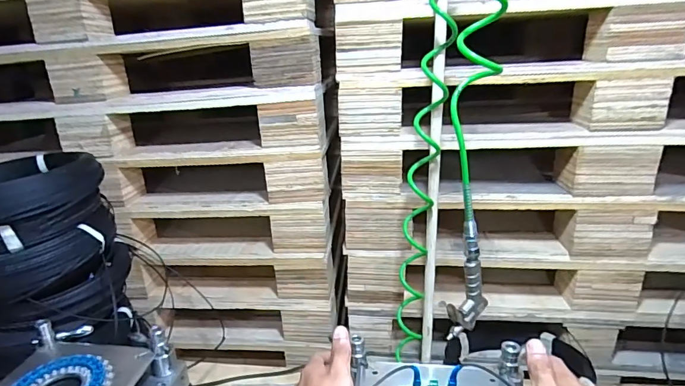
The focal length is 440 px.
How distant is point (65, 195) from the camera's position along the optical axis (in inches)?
30.09

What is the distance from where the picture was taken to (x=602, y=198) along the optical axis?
2.822ft

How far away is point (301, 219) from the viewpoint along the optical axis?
0.949 m

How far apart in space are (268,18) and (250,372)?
0.705m

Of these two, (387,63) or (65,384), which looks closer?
(65,384)

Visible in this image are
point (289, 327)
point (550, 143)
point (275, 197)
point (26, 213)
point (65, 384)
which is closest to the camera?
point (65, 384)

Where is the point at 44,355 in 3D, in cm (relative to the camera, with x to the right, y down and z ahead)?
(-41.5, 22.6, 57.4)

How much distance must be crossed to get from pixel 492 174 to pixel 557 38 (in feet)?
1.540

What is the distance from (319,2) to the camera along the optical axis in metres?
0.941

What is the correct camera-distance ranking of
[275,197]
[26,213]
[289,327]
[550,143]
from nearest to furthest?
[26,213], [550,143], [275,197], [289,327]

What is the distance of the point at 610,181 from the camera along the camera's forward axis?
2.793 feet

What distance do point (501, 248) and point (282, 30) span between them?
0.616 metres

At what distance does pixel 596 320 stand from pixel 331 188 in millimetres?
620

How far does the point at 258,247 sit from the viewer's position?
1012 mm

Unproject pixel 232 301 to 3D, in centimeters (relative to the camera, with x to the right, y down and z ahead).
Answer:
(-26.3, 25.8, 102.2)

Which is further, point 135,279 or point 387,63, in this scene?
point 135,279

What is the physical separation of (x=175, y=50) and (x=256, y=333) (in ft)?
2.252

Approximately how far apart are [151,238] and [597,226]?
987 mm

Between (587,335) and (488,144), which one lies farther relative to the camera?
(587,335)

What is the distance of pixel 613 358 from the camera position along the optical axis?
0.981 meters

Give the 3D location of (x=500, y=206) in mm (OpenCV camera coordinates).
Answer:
(306, 28, 886)

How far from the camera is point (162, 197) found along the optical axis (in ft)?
3.289

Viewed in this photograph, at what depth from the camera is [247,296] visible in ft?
3.418
